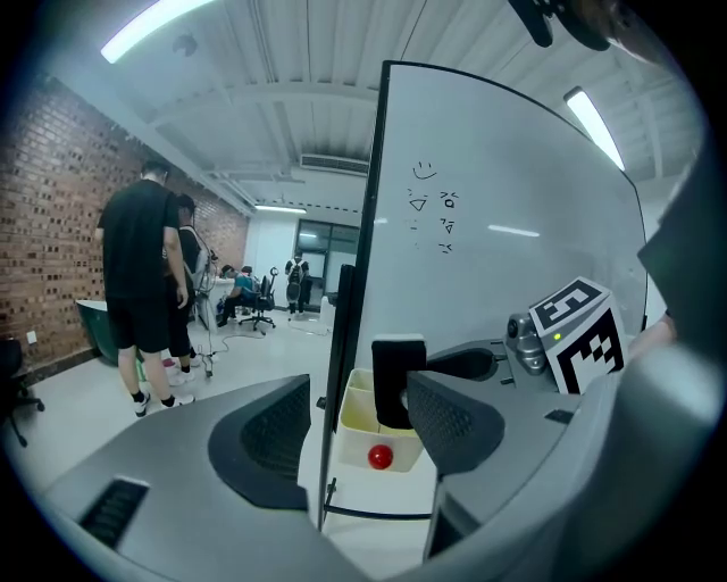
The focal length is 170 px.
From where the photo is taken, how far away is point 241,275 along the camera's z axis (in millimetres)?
2896

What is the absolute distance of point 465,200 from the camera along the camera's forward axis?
0.799ft

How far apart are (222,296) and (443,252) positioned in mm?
3593

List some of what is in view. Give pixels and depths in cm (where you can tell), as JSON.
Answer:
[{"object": "red round knob", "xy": [381, 458]}, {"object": "whiteboard box", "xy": [361, 439], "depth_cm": 16.3}]

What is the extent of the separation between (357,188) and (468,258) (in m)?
3.023

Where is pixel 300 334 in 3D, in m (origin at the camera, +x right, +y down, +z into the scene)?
(-1.117, 0.851, 2.967)

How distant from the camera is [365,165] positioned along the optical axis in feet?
6.995

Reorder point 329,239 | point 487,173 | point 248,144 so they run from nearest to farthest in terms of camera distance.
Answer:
point 487,173 < point 248,144 < point 329,239

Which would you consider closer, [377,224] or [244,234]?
[377,224]

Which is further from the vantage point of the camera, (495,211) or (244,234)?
(244,234)

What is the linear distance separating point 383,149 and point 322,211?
12.166 feet

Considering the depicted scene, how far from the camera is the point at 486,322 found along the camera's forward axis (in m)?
0.245

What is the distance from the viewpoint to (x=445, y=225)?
24.9 centimetres

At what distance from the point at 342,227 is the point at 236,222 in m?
2.560

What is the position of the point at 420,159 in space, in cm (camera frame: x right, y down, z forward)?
(10.2, -22.3, 24.8)

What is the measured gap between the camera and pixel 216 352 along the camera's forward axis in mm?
1697

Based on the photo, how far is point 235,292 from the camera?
2741mm

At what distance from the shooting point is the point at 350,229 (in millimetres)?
3561
